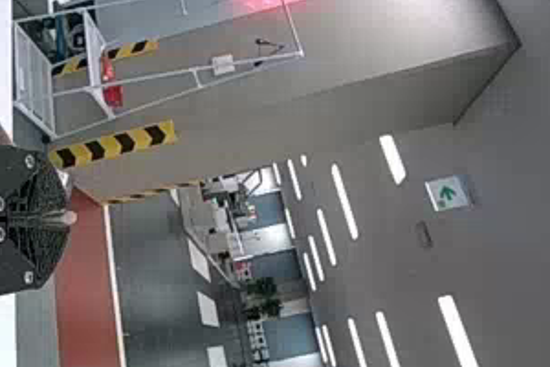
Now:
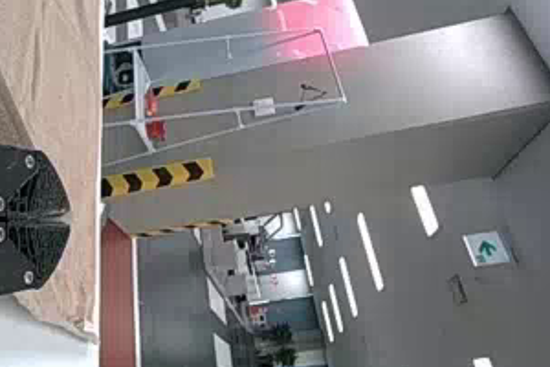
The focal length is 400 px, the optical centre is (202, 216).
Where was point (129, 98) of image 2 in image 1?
[84, 62]
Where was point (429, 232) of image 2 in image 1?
[398, 180]
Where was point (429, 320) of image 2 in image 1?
[400, 264]
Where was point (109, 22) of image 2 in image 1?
out of view
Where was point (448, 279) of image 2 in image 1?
[414, 225]
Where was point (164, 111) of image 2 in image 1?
[120, 74]
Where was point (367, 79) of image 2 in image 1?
[326, 30]
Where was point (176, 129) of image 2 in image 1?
[134, 93]
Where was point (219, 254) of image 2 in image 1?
[198, 214]
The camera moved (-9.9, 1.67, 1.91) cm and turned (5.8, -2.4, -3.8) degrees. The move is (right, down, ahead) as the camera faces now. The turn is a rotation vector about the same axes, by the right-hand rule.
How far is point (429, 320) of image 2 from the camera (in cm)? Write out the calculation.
Same point in image 1: (400, 264)
Lens distortion: small
Corrected for the turn = (400, 264) rotated by (-5.8, 2.4, 3.8) degrees = (420, 322)
Parallax in x = 420 − 429 = -9 px, too small to triangulate
Depth ≈ 435.1 cm
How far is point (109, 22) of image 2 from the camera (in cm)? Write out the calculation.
Same point in image 1: out of view, so can't triangulate
Depth ≈ 228.3 cm
